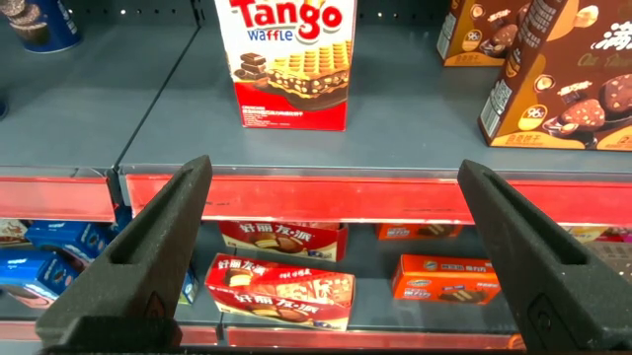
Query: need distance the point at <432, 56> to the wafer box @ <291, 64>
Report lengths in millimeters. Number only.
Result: 232
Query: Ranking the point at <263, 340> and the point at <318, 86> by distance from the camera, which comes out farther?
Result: point at <263, 340>
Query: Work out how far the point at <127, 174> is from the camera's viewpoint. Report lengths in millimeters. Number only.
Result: 288
